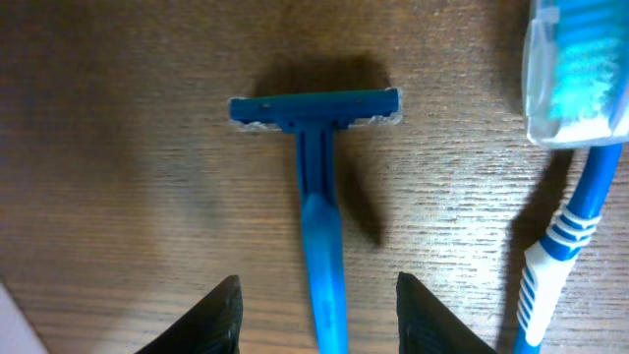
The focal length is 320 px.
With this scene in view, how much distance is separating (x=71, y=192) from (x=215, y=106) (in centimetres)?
6.6

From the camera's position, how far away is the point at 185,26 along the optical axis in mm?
82

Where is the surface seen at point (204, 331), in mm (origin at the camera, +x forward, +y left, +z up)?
(65, 22, -32)

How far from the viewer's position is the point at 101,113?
0.315ft

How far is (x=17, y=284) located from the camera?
0.454 feet

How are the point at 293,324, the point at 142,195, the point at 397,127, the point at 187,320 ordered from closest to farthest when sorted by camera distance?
1. the point at 187,320
2. the point at 397,127
3. the point at 142,195
4. the point at 293,324

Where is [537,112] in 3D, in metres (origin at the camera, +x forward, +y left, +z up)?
(0.072, -0.052, 0.014)

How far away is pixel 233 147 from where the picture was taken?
9.6 cm

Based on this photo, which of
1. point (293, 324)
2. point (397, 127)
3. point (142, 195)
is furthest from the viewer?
point (293, 324)

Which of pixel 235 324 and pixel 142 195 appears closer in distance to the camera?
pixel 235 324

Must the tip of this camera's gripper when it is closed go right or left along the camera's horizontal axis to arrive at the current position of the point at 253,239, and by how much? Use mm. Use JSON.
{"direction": "left", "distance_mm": 20}

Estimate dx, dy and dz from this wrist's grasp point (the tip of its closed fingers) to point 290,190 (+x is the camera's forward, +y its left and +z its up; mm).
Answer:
(6, 7, 30)

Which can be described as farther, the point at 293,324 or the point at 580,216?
the point at 293,324

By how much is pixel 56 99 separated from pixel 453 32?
113 mm

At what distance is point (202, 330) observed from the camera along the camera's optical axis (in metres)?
0.064

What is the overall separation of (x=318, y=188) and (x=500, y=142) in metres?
0.052

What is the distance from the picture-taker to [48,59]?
9.0cm

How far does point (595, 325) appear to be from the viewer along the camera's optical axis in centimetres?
11.3

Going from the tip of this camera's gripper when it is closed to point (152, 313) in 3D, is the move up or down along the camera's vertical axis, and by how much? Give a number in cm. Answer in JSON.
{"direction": "down", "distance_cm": 2.5}

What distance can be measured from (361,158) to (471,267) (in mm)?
56

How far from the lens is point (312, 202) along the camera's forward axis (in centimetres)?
8.2

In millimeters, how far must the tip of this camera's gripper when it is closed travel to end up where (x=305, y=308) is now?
36

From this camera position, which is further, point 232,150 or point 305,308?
point 305,308

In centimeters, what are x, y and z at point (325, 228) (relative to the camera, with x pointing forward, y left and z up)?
(8.5, -0.4, -1.4)

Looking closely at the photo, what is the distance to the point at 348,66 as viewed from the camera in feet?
0.270

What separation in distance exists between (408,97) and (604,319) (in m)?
0.109

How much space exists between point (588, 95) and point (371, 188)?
55 mm
